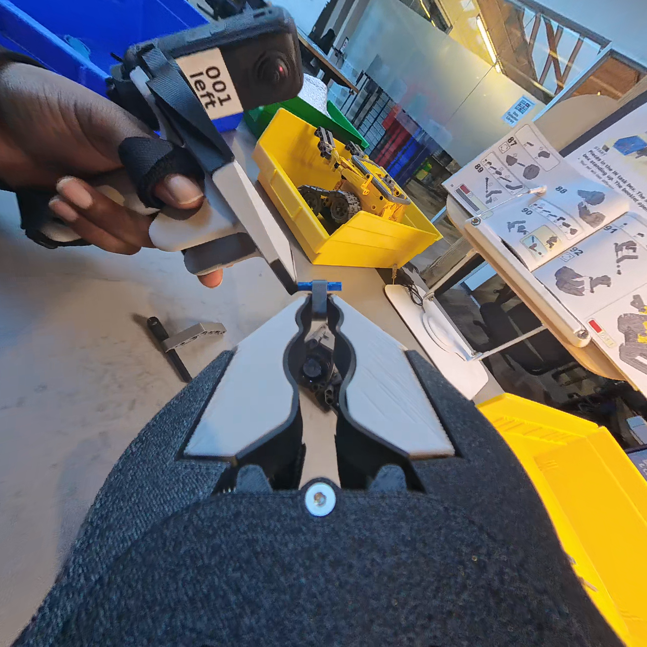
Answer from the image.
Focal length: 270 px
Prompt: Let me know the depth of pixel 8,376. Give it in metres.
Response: 0.141

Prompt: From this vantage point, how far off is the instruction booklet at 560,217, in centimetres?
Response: 34.4

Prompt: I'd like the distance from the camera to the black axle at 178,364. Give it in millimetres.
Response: 189

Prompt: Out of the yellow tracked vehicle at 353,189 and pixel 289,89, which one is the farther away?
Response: yellow tracked vehicle at 353,189

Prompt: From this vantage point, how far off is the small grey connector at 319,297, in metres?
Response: 0.138

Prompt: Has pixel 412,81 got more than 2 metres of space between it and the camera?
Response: yes

